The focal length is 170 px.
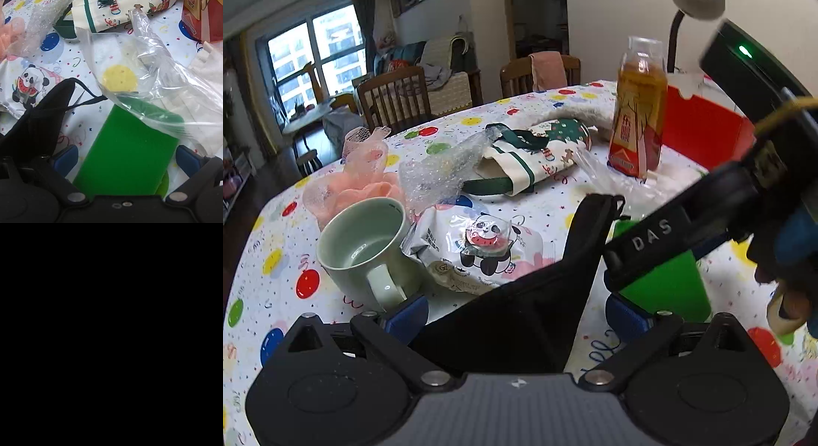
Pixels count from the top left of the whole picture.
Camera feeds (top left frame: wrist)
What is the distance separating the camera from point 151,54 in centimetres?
16.6

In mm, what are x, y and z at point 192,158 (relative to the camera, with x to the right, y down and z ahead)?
(55, 33, 106)

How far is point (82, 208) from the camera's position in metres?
0.056

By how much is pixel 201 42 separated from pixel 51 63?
0.705 feet

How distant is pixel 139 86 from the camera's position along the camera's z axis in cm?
18.8

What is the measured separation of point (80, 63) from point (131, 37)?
0.078 metres

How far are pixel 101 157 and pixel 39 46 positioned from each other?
223 mm

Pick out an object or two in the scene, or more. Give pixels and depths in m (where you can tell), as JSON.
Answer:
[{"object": "clear plastic bag", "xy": [155, 78]}, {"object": "Christmas-print bag", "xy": [127, 4], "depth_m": 0.200}, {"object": "green sponge", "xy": [129, 150], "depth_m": 0.140}, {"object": "panda packet", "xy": [23, 86], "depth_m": 0.189}]

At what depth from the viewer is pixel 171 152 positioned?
0.132 m

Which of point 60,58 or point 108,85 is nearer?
point 108,85

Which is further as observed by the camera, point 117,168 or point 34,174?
point 117,168

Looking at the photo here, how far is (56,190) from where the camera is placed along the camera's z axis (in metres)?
0.066

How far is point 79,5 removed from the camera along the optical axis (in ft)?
0.732

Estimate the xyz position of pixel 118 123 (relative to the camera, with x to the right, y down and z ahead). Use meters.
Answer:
(0.006, 0.011, 0.150)

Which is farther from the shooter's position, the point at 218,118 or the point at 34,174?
the point at 218,118

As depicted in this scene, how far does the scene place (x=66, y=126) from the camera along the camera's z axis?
196 mm

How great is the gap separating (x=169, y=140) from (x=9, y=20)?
46.4 centimetres

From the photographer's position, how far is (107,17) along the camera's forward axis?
0.205 m
